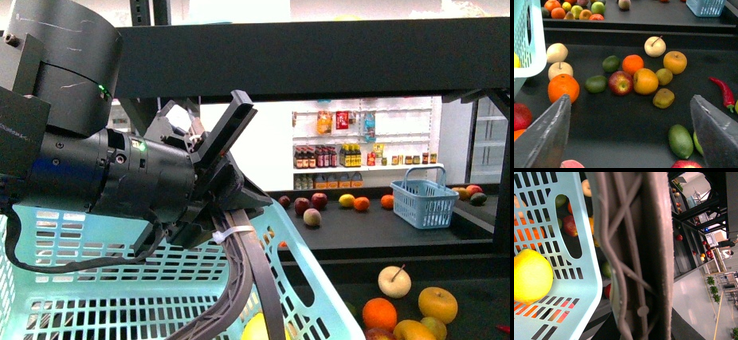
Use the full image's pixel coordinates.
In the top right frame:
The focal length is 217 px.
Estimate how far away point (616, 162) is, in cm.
51.0
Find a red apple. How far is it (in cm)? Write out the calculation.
Location: (621, 82)
Edges: (620, 70), (620, 95)
Size in the image = 95 − 70 = 25 px
Actual size ≈ 7.8 cm
Depth = focal length × actual size / size in the image = 217 × 7.8 / 25 = 67.7 cm
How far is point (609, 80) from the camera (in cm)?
70.2
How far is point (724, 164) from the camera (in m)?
0.075
